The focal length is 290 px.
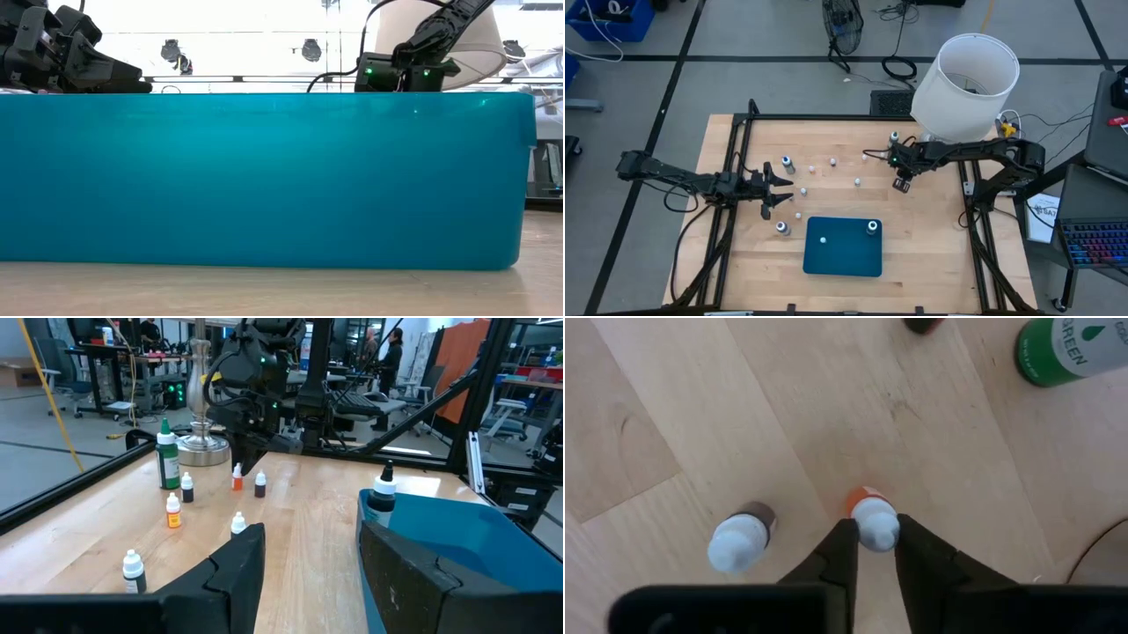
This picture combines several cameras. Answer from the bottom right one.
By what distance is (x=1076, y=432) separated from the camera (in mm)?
140

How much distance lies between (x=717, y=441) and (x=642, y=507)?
0.042 metres

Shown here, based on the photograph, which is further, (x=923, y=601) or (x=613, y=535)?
(x=613, y=535)

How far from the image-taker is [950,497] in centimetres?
13.6

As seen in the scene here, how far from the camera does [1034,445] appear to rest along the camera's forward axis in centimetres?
13.8

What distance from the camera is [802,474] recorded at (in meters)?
0.127

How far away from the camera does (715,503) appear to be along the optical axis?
12.3 centimetres

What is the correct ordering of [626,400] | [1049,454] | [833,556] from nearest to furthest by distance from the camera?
1. [833,556]
2. [626,400]
3. [1049,454]

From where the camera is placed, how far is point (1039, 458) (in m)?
0.139

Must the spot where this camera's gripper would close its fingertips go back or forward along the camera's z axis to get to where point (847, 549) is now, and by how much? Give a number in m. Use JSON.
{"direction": "back", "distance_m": 0.034}

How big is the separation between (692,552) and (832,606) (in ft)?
0.362

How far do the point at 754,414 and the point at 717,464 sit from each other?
0.027 metres

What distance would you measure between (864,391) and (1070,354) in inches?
3.22

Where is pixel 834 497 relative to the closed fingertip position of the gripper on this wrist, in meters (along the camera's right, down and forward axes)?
(-0.017, -0.010, 0.020)

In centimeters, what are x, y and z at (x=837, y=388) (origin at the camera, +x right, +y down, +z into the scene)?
(-0.5, -3.9, 12.5)

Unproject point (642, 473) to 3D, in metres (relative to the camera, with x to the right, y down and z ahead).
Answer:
(-0.086, -0.002, 0.119)

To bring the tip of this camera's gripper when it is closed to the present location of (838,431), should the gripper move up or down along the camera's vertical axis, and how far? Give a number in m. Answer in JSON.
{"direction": "up", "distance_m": 0.040}

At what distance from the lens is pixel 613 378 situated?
0.115m

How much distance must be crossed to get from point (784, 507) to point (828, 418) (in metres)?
0.044

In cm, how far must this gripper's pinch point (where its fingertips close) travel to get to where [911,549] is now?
2.9

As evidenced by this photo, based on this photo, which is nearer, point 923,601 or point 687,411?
point 923,601

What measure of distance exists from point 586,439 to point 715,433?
0.165 ft

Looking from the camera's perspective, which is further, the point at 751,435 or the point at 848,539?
the point at 751,435

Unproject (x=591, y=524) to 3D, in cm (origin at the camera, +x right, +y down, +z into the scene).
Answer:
(-10.7, 1.9, 11.8)

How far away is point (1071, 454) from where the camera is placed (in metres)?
0.141

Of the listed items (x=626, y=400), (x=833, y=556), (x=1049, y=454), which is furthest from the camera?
(x=1049, y=454)

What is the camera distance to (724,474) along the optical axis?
0.123 m
